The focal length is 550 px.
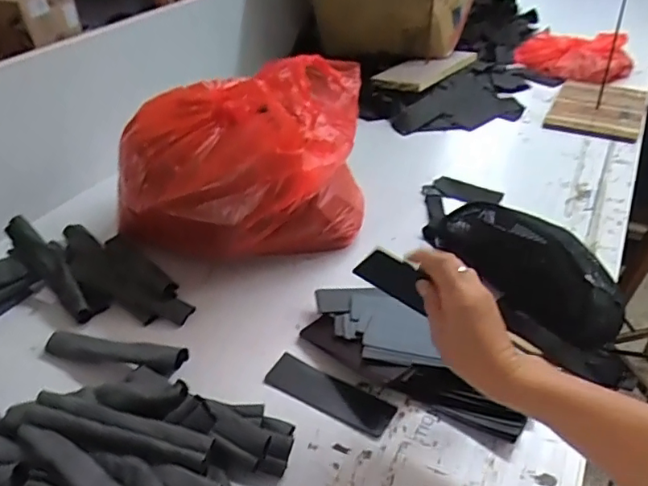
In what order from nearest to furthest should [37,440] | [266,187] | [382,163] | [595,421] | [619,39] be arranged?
1. [595,421]
2. [37,440]
3. [266,187]
4. [382,163]
5. [619,39]

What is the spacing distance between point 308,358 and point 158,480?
235 millimetres

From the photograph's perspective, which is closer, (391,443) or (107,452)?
(107,452)

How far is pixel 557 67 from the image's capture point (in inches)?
58.67

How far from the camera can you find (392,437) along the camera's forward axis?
0.57m

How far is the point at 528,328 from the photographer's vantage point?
0.68 m

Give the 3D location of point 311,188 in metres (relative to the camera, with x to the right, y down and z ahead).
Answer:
(-0.016, -0.072, 0.724)

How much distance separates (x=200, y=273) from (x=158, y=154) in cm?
17.4

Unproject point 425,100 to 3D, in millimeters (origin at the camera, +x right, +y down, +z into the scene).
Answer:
(220, -310, 1188)

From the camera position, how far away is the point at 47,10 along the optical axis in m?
2.16

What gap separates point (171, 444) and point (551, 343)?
0.45 metres

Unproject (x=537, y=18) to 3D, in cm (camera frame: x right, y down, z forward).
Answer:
(65.4, -68.8, 167.9)

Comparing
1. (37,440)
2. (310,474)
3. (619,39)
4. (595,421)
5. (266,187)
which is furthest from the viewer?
(619,39)

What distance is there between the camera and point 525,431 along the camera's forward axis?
561 millimetres

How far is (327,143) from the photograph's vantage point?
0.71m

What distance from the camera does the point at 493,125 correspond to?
1206 mm

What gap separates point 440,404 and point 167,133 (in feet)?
1.53

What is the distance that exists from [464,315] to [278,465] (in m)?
0.23

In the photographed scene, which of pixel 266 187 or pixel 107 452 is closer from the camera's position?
pixel 107 452

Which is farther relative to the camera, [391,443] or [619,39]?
[619,39]

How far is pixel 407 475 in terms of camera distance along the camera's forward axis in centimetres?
54.0

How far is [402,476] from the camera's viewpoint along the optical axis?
0.54 meters

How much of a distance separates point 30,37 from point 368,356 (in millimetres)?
2174
